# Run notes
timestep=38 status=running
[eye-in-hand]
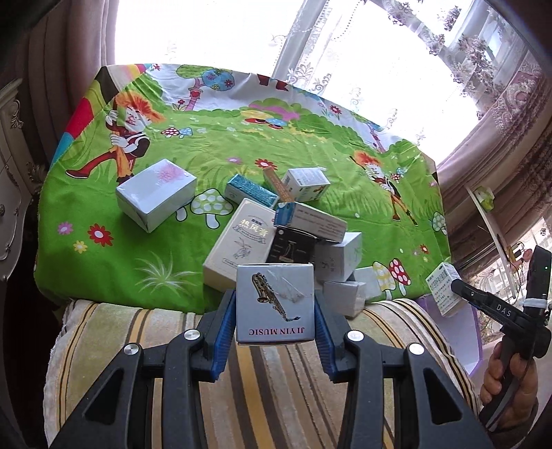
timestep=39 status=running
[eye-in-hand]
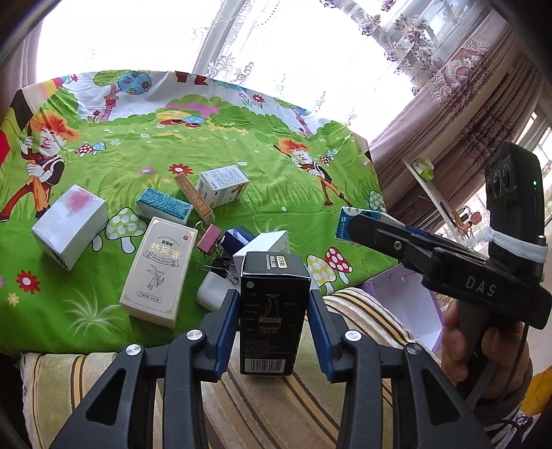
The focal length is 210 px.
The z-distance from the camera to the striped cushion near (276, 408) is 120mm.
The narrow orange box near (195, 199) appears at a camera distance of 259mm.
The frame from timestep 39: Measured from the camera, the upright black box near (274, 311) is 116mm away.
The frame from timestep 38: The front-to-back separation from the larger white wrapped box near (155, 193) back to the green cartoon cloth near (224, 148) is 139mm.
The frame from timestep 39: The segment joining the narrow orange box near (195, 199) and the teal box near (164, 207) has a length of 43mm.
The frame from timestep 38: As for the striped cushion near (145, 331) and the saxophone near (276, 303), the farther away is the striped cushion.
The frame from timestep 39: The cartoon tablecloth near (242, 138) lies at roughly 451mm from the camera.
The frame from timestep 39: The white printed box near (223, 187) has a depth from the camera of 277mm.
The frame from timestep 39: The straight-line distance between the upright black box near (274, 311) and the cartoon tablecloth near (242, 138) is 438mm.
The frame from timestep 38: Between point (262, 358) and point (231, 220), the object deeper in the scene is point (231, 220).
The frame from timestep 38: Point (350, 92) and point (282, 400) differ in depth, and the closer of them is point (282, 400).
